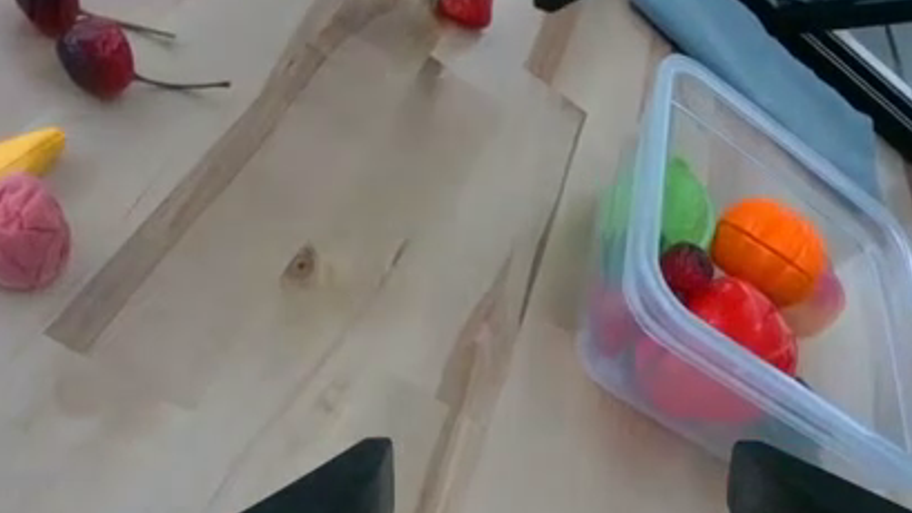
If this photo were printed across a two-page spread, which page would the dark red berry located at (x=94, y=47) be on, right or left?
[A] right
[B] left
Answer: B
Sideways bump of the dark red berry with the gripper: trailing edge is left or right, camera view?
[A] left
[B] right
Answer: B
